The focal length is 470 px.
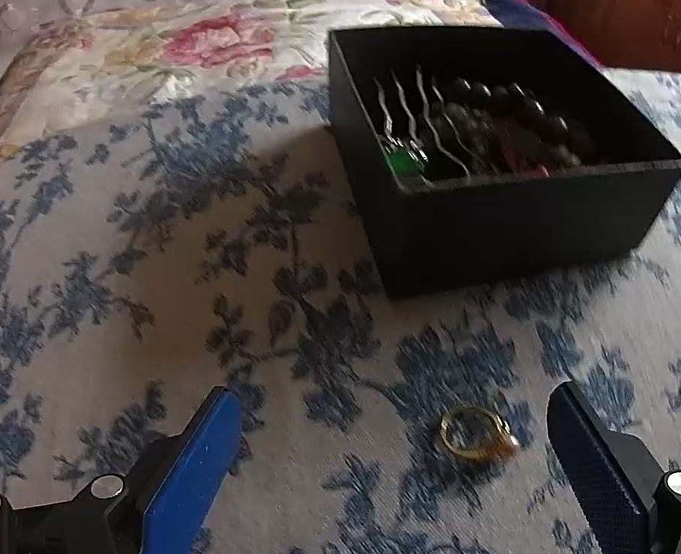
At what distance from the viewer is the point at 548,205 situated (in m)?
0.147

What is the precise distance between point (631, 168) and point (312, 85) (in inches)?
7.84

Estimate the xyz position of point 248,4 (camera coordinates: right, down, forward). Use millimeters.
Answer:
(-274, -739, 1101)

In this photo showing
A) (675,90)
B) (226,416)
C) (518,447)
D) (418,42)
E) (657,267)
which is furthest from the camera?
(675,90)

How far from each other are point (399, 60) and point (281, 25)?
0.941 meters

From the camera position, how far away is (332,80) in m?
0.215

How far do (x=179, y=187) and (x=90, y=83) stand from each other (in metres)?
0.870

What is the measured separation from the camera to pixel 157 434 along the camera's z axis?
14.6cm

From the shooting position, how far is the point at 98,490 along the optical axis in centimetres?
7.2

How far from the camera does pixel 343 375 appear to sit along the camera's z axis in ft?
0.523

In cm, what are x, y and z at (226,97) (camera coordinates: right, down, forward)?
(-7.3, -11.1, 26.9)

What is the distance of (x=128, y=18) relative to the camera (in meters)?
1.067

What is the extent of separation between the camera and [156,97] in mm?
763

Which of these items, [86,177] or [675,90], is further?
[675,90]

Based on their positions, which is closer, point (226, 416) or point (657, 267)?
point (226, 416)

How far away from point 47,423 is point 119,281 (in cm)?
6.9

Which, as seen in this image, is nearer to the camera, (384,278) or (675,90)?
(384,278)

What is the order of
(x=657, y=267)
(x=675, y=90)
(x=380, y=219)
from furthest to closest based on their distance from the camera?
(x=675, y=90) → (x=657, y=267) → (x=380, y=219)

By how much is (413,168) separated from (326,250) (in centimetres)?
5.0

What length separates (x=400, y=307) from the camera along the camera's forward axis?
0.576 ft

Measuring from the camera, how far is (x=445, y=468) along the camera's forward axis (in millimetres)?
138

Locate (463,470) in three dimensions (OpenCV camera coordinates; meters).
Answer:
(0.038, 0.063, 0.137)

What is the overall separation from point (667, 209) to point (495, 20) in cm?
109.3
